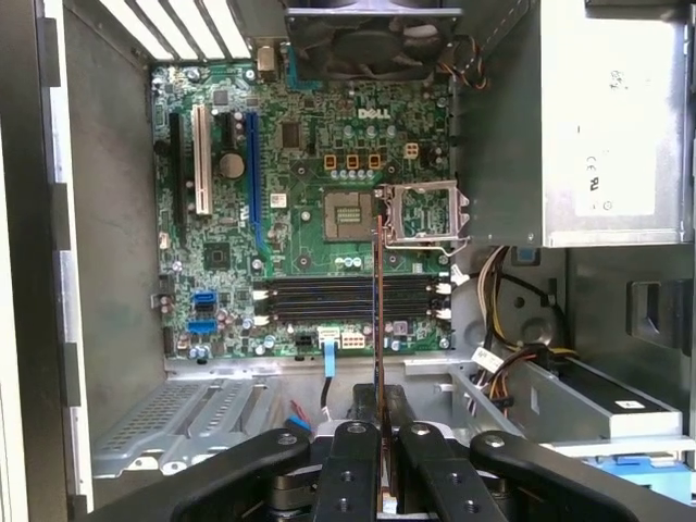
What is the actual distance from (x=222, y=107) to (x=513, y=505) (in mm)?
343

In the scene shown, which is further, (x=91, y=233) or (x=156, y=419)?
(x=156, y=419)

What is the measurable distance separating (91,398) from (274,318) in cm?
14.1

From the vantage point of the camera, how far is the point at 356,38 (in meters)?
0.245

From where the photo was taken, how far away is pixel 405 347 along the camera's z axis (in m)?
0.369

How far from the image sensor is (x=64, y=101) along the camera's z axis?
20.2 centimetres

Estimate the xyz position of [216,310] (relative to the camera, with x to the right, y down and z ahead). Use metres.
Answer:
(-0.110, 0.038, 0.359)

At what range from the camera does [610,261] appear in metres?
0.311

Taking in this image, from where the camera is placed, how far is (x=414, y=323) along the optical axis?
367mm

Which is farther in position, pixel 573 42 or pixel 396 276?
pixel 396 276

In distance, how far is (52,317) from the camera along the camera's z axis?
203 mm

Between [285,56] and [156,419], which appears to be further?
[285,56]

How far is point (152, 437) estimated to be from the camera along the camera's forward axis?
257 mm

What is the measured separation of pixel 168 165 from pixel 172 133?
0.026 metres

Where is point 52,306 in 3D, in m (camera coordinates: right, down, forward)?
(-0.141, 0.019, 0.203)

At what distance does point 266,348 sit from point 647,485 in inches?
10.62

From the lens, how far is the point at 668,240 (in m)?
0.228
